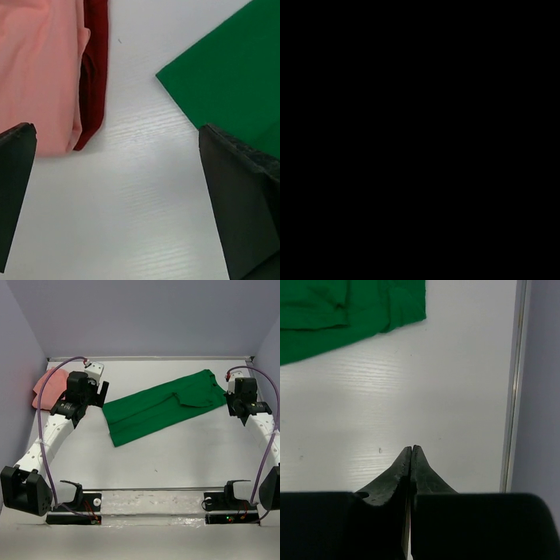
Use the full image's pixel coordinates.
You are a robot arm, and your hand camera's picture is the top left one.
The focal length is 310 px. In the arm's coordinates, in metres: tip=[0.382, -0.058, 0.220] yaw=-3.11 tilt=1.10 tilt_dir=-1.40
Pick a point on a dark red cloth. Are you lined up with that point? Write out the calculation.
Dark red cloth: at (94, 59)
Spot straight below the gripper: (169, 144)
Error right in the picture ≈ -0.083 m
Error up in the picture ≈ 0.100 m
Picture right, in the arm's axes = (cos(yaw), sin(yaw)) = (cos(-3.11), sin(-3.11)) = (-1.000, -0.032)
Picture up, in the arm's axes = (-sin(yaw), cos(yaw)) = (0.032, -1.000)
Move = error right × picture right + error up × picture up = -0.083 × (-1.000, -0.032) + 0.100 × (0.032, -1.000) = (0.086, -0.097) m
Target = tip + move = (0.382, -0.058) + (0.086, -0.097) = (0.468, -0.155) m
Length of the move = √(0.086² + (-0.097)²) = 0.130 m
Lined up (within 0.02 m)? 0.130 ≥ 0.02, so no
